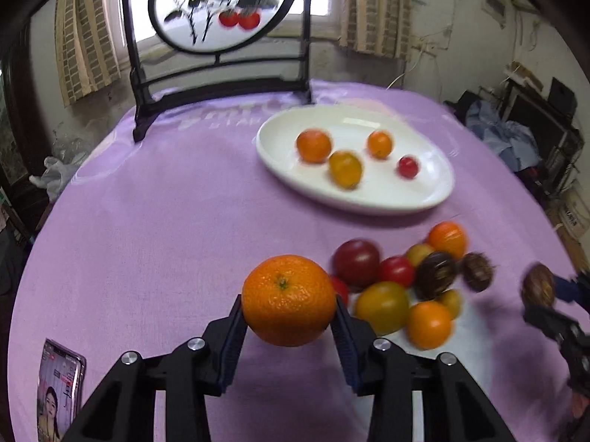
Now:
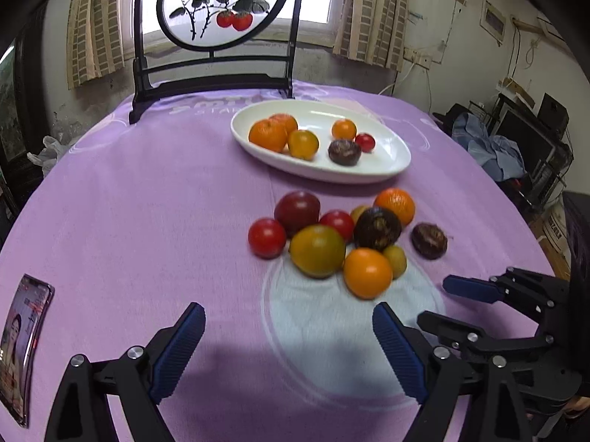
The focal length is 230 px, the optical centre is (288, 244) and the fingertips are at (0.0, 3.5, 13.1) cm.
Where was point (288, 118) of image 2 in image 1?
[320, 135]
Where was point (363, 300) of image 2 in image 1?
[425, 350]
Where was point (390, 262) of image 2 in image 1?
[449, 310]
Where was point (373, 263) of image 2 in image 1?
[436, 316]
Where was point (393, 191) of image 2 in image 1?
[446, 227]
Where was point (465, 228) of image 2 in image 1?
[504, 246]
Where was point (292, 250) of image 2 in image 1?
[359, 313]
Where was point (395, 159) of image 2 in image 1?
[439, 180]
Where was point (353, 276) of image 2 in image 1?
[419, 331]
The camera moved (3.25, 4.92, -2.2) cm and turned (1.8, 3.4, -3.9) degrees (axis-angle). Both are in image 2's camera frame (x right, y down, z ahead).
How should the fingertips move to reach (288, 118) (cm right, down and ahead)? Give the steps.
Match in image 1: (320, 135)
Lens distortion: too large to triangulate
Depth ≈ 27.5 cm
Right of the camera ≈ 0.0 cm
Down from the camera ≈ -16.9 cm
Offset = (right, down, depth) - fingertips = (0.0, -16.9, 27.5) - (0.0, 3.5, 13.1) = (0.0, -20.4, 14.4) cm
Would closing now pinch that exact spot? no
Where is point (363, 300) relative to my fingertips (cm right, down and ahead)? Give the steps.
Match in image 1: (425, 350)
Lens distortion: too large to triangulate
Depth ≈ 16.8 cm
Right of the camera ≈ 5.8 cm
Down from the camera ≈ 4.4 cm
Offset = (right, down, depth) - fingertips = (5.8, 4.4, 16.8) - (0.0, 3.5, 13.1) = (5.8, 0.9, 3.7) cm
Would closing now pinch that exact spot? no
